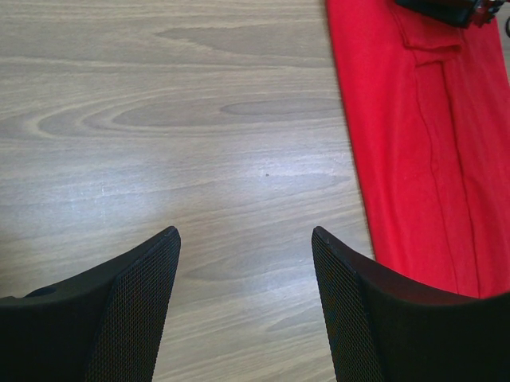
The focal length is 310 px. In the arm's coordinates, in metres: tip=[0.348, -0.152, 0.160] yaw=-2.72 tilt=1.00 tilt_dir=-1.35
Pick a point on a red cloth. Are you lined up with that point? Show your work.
Red cloth: pixel (424, 81)
Spot straight below the gripper: (204, 228)
Offset right in the picture ≈ 0.252 m
Offset up in the picture ≈ 0.168 m
Picture right, in the arm's axes = (cos(yaw), sin(yaw)) = (cos(-2.72), sin(-2.72)) = (-0.912, -0.409)
Picture up, in the arm's axes = (-sin(yaw), cos(yaw)) = (0.409, -0.912)
Move = offset right × picture right + offset up × picture up = 0.252 × (-0.912, -0.409) + 0.168 × (0.409, -0.912) = (-0.161, -0.256) m
New position = tip + move = (0.348, -0.152) + (-0.161, -0.256) = (0.187, -0.408) m
Length of the move = √((-0.161)² + (-0.256)²) = 0.302 m
Lined up (within 0.02 m)? 0.302 ≥ 0.02, so no
